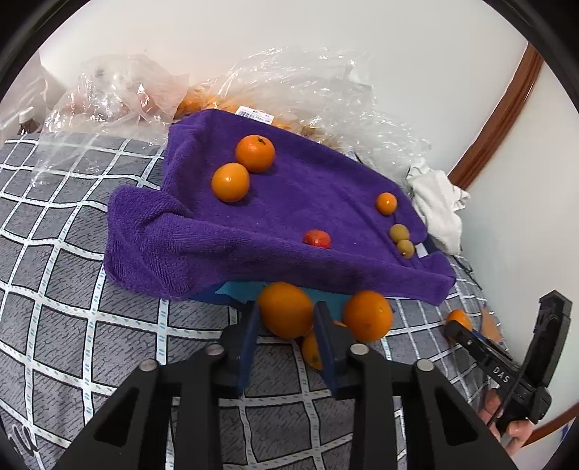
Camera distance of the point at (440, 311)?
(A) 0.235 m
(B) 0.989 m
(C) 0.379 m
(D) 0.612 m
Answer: (A) 0.235 m
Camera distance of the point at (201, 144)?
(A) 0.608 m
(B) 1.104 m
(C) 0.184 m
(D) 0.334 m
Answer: (C) 0.184 m
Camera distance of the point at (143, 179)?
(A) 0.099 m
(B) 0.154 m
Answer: (B) 0.154 m
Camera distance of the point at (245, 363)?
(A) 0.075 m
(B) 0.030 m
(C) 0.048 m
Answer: (A) 0.075 m
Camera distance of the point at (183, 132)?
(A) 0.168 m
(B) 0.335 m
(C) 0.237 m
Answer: (A) 0.168 m
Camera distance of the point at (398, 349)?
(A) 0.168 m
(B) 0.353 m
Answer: (A) 0.168 m
